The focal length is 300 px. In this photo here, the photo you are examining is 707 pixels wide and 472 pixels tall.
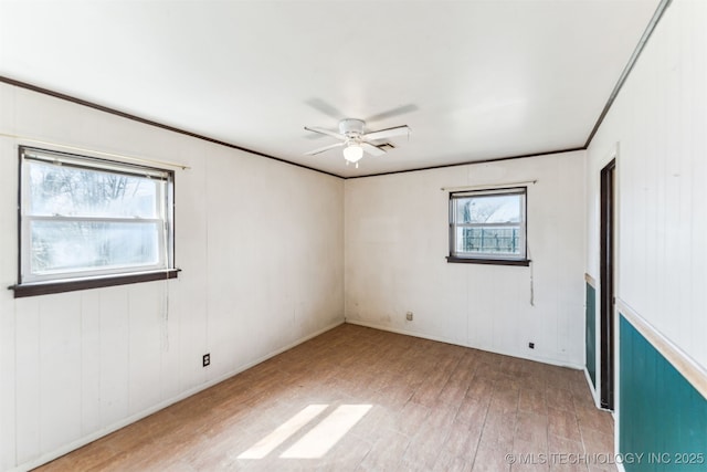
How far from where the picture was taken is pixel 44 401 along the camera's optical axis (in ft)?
6.67

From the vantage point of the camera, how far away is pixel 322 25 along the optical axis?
1.41 metres

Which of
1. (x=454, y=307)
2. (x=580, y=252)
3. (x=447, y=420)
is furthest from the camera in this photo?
(x=454, y=307)

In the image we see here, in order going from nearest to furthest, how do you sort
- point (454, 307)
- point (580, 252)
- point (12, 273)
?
point (12, 273), point (580, 252), point (454, 307)

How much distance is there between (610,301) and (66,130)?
4370 millimetres

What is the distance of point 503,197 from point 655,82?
8.40ft

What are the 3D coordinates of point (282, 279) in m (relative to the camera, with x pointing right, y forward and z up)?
(-0.92, 3.95, -0.56)

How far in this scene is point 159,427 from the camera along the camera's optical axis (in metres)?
2.40

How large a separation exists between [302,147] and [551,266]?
3.18m

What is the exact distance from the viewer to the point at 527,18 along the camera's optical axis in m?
1.35

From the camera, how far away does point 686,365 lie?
43.1 inches

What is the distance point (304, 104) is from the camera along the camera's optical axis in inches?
88.8

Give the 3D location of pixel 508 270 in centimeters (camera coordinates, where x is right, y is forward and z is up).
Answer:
(194, 380, -43)

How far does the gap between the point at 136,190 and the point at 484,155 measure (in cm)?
365

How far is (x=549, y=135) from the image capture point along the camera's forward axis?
2.97m

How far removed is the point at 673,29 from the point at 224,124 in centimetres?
282

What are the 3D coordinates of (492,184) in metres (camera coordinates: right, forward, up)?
(1.76, 3.87, 0.66)

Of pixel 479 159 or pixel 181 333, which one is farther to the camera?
pixel 479 159

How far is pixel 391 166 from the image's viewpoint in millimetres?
4273

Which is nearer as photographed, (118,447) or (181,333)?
(118,447)

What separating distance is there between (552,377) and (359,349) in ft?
7.08

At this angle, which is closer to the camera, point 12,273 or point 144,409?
point 12,273

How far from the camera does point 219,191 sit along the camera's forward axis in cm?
316
